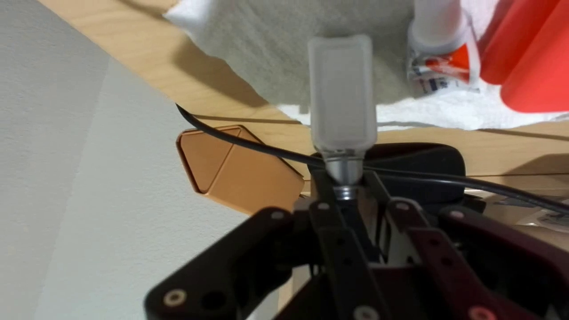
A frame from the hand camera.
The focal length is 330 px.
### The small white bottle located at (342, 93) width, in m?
0.032 m

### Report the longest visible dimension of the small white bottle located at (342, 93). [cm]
7.9 cm

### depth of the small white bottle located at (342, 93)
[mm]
159 mm

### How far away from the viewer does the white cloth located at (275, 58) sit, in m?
0.186 m

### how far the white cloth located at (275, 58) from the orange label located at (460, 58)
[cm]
9.4 cm

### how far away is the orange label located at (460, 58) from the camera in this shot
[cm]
14.6 cm

